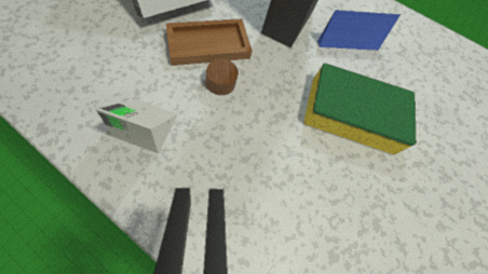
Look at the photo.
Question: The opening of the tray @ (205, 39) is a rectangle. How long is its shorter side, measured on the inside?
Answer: 4.3 cm

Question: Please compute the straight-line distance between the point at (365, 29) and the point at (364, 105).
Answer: 12.7 cm

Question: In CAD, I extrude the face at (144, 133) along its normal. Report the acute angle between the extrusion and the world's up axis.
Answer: 89 deg

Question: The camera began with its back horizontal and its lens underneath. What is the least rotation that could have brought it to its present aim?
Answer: 26 deg

